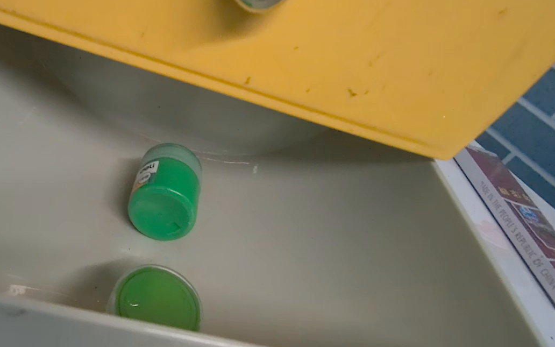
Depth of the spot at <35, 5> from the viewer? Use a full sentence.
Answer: Relative to the camera, the spot at <35, 5> sits at a depth of 112 mm.
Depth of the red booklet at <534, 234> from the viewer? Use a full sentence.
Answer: Relative to the camera, the red booklet at <534, 234> sits at a depth of 403 mm.
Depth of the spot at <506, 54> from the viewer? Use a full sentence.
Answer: Relative to the camera, the spot at <506, 54> sits at a depth of 158 mm.
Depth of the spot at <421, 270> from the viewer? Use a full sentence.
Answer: Relative to the camera, the spot at <421, 270> sits at a depth of 156 mm.
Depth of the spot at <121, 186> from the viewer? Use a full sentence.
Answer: Relative to the camera, the spot at <121, 186> sits at a depth of 180 mm.
